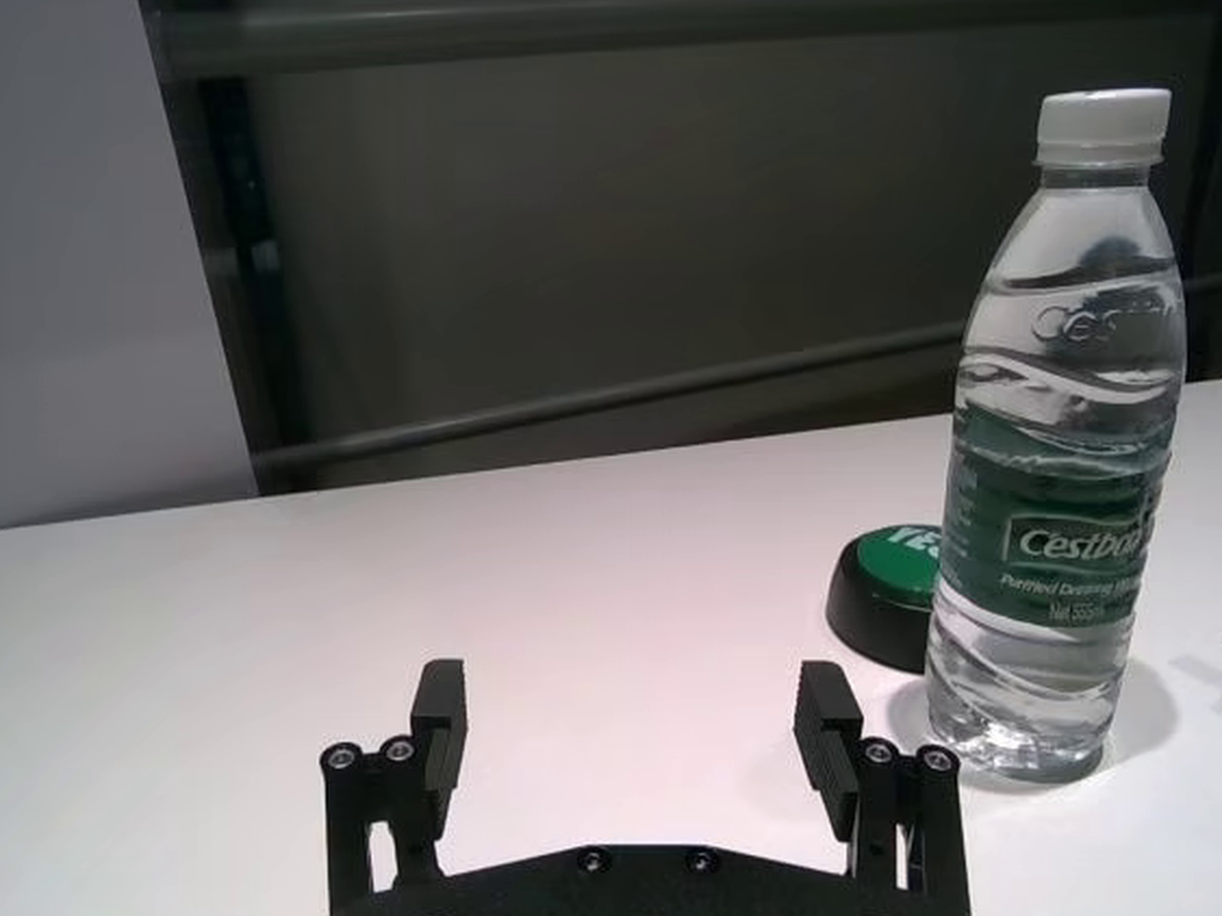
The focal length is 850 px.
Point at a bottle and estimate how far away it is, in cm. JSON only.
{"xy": [1068, 541], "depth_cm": 26.8}
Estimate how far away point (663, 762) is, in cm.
32.7
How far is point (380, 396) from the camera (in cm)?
100.2
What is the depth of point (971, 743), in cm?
31.7
